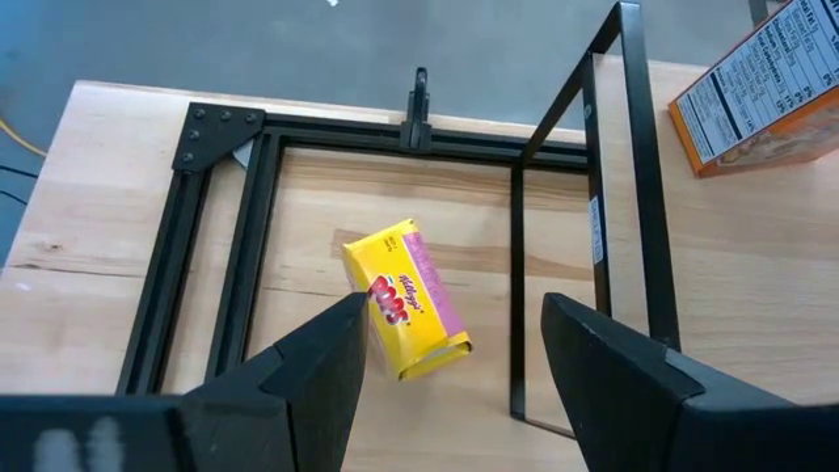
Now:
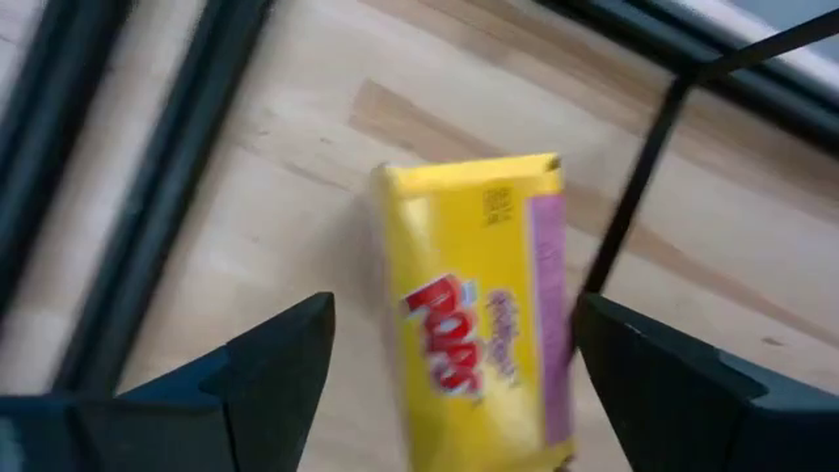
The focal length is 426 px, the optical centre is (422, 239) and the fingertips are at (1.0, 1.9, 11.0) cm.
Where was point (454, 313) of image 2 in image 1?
[387, 290]
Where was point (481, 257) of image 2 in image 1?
[390, 264]
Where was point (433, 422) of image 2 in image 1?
[396, 342]
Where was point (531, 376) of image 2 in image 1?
[429, 307]
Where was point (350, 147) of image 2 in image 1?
[335, 270]
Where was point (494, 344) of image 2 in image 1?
[407, 297]
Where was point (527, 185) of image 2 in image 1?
[400, 232]
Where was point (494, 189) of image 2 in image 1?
[387, 237]
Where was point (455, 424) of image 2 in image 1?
[403, 339]
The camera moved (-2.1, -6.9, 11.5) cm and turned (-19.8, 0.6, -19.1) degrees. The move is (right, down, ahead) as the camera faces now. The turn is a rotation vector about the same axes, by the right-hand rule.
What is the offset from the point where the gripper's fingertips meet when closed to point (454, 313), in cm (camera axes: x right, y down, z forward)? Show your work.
In image 1: (387, 290)
Lens distortion: small
Corrected for the turn = (387, 290) rotated by (19.8, -0.6, 19.1) degrees = (391, 128)
Shift in y = 128 - 313 = -185 px
Pixels from centre = 128 - 239 = -111 px
Depth = (focal length * move down - pixels from centre * move ahead) / shift = (426 * (-6.9) - (-111) * 11.5) / (-185) = (-2939.4 - (-1276.5)) / (-185) = -1662.9 / (-185) = 9.0 cm
Right of the camera = (x - centre x) * depth / focal length = (454 - 422) * 9.0 / 426 = 0.7 cm
Down from the camera = (y - centre y) * depth / focal length = (313 - 239) * 9.0 / 426 = 1.6 cm
Offset = (right, down, depth) - fingertips = (0.7, 1.6, 9.0) - (1.0, 1.9, 11.0) = (-0.3, -0.3, -2.0) cm
Would closing now pinch that exact spot? maybe
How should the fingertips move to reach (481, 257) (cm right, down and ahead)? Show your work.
In image 1: (390, 264)
Lens distortion: small
Corrected for the turn = (390, 264) rotated by (19.8, -0.6, 19.1) degrees = (403, 103)
Shift in y = 103 - 257 = -154 px
Pixels from centre = 103 - 239 = -136 px
Depth = (focal length * move down - pixels from centre * move ahead) / shift = (426 * (-6.9) - (-136) * 11.5) / (-154) = (-2939.4 - (-1564)) / (-154) = -1375.4 / (-154) = 8.9 cm
Right of the camera = (x - centre x) * depth / focal length = (481 - 422) * 8.9 / 426 = 1.2 cm
Down from the camera = (y - centre y) * depth / focal length = (257 - 239) * 8.9 / 426 = 0.4 cm
Offset = (right, down, depth) - fingertips = (1.2, 0.4, 8.9) - (1.0, 1.9, 11.0) = (0.2, -1.5, -2.1) cm
Would closing now pinch that exact spot? no
